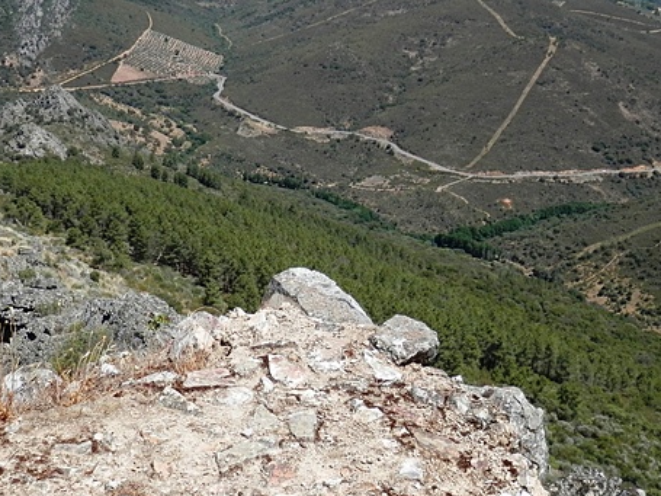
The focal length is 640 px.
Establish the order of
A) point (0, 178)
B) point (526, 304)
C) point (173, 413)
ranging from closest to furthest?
point (173, 413) → point (0, 178) → point (526, 304)

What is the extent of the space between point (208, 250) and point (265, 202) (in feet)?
118

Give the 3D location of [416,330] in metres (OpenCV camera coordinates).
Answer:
(1.56, 1.53, 11.68)

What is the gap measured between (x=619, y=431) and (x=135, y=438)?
29.0 metres

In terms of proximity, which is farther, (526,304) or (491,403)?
(526,304)

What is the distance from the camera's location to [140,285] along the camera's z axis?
103 ft

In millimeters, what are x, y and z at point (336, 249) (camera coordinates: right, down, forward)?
(463, 235, 53664)

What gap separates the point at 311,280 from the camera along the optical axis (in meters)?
14.7

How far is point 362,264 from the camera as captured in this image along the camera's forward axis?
1962 inches

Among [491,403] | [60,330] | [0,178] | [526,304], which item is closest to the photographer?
[491,403]

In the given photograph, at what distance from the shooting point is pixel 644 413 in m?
35.6

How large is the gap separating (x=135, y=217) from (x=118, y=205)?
5.03ft

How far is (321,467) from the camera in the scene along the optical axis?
287 inches

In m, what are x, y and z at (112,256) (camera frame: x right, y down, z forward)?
(-11.23, 0.51, 33.08)

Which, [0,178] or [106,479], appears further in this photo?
[0,178]

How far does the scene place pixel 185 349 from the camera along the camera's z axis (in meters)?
9.89

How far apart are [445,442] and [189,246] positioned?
31.2 meters

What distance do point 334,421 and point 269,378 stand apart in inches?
52.2

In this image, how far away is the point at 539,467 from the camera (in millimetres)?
10154

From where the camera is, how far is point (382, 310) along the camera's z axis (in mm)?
35529

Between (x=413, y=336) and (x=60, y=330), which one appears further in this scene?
(x=60, y=330)

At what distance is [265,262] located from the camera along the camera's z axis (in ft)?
125

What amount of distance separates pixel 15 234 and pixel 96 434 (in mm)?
28520
